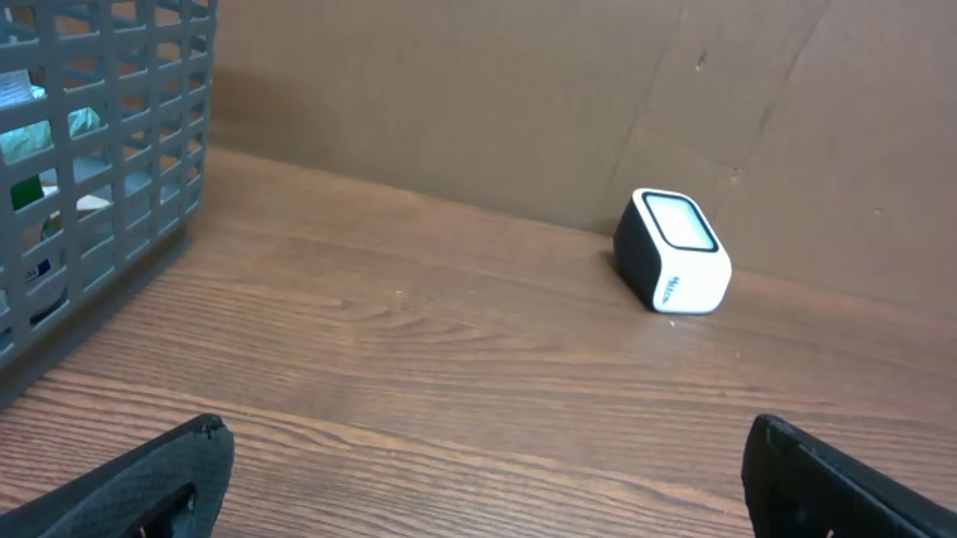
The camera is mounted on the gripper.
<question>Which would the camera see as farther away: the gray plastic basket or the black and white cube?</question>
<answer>black and white cube</answer>
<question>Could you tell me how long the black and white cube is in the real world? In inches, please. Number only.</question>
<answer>5.7</answer>
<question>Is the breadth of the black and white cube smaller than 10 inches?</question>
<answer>Yes.</answer>
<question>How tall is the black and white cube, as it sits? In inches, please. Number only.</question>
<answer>3.4</answer>
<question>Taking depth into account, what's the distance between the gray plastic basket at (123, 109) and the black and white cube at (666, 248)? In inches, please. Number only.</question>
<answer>17.3</answer>
